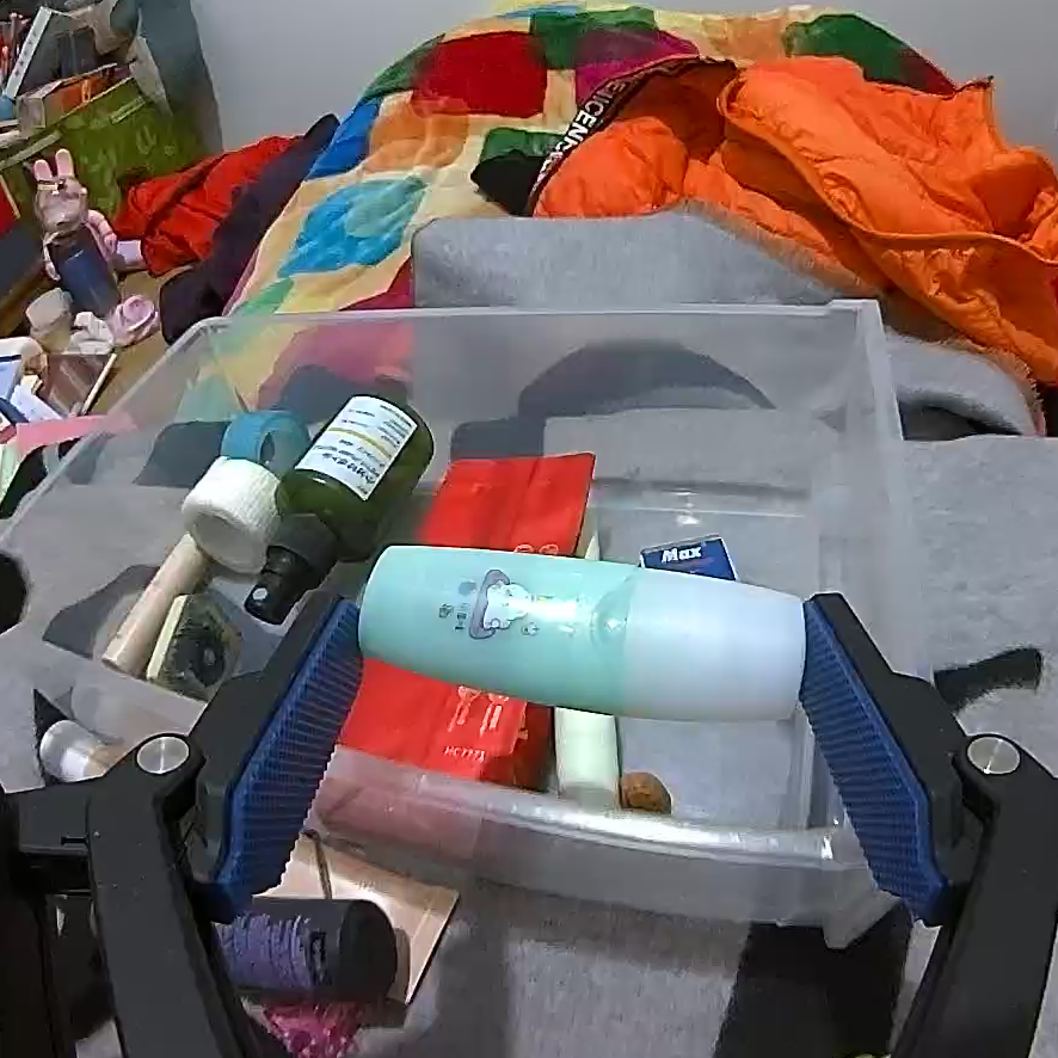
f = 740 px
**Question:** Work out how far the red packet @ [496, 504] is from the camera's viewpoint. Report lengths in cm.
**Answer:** 22.9 cm.

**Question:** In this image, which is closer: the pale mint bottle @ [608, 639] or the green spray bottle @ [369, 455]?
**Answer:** The pale mint bottle.

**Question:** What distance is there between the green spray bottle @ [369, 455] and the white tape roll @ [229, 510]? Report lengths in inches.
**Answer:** 2.1 in.

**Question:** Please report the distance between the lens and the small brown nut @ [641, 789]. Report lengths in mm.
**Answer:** 165 mm.

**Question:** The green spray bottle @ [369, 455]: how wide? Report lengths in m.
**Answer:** 0.037 m.

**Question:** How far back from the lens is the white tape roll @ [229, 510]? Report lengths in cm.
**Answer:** 23.6 cm.

